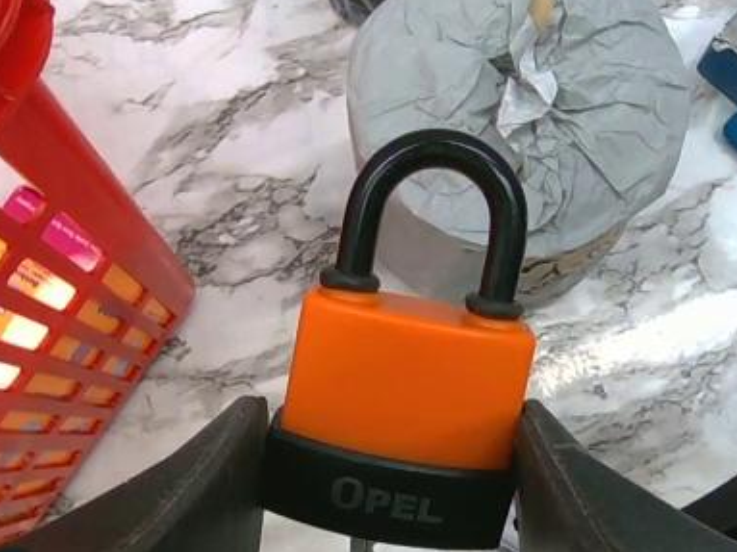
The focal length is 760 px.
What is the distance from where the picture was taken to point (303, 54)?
399 millimetres

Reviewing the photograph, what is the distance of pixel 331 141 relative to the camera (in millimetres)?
385

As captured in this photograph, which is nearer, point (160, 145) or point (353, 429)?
point (353, 429)

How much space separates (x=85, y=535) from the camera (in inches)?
3.33

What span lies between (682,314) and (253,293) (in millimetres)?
205

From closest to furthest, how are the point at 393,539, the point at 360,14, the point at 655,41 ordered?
the point at 393,539
the point at 655,41
the point at 360,14

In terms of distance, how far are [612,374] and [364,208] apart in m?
0.244

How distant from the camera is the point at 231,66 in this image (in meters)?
0.401

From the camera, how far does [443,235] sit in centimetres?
24.7

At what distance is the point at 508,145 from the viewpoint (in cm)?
24.5

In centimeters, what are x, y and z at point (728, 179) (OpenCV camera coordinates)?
(17.6, -4.7, 35.9)

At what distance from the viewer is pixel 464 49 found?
10.27 inches

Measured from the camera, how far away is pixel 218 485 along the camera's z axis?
0.363 feet

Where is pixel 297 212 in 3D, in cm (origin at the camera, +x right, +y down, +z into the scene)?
(-3.4, -3.1, 37.8)

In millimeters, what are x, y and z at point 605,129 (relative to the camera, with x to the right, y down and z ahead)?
(77, -48, 244)

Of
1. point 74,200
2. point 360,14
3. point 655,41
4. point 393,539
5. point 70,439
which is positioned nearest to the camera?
point 393,539

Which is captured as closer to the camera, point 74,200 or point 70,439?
point 74,200

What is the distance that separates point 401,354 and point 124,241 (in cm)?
16.2

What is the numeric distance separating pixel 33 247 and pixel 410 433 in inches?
5.26

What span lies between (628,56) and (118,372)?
9.37 inches

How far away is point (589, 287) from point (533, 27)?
0.140m

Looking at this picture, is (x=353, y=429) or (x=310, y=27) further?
(x=310, y=27)

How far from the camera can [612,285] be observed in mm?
352
